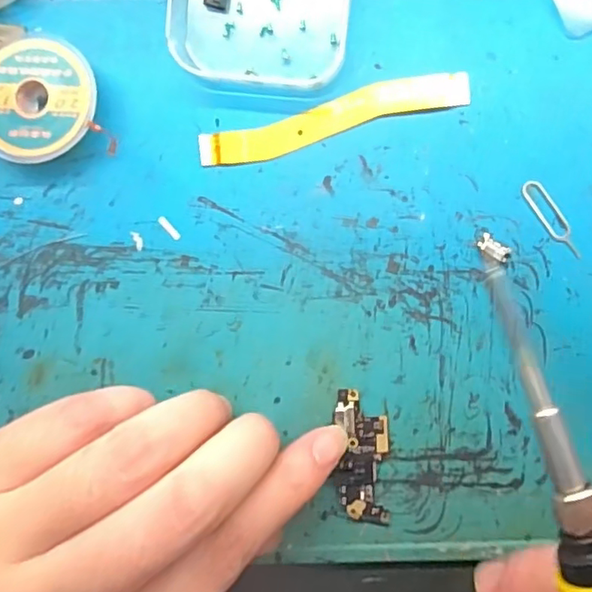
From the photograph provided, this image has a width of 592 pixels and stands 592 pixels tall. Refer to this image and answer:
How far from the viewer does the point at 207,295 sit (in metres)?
0.208

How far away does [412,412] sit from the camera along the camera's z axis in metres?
0.198

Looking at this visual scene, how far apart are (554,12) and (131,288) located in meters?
0.188

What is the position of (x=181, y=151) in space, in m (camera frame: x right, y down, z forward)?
(-0.041, -0.055, 0.206)

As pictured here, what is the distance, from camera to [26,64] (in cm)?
20.0

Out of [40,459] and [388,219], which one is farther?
[388,219]

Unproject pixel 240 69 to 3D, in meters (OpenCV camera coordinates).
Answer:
(-0.020, -0.085, 0.198)

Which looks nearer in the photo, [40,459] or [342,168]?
[40,459]

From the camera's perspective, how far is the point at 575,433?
0.190 meters

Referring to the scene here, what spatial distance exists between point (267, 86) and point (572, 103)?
115 millimetres

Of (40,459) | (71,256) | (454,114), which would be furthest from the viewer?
(71,256)

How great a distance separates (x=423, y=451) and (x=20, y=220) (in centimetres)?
17.0

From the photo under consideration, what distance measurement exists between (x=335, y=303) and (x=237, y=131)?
2.92 inches

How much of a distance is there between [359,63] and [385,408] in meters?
0.127

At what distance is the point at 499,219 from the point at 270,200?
0.085m

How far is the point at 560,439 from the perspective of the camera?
13.2cm

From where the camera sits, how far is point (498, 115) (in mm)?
187

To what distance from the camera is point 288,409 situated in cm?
20.5

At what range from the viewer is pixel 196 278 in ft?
0.684

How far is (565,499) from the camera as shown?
5.15 inches

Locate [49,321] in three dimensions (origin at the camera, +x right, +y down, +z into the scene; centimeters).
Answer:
(-8.7, 0.7, 21.8)

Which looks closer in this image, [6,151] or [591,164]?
[591,164]

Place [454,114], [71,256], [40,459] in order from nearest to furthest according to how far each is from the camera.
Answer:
1. [40,459]
2. [454,114]
3. [71,256]
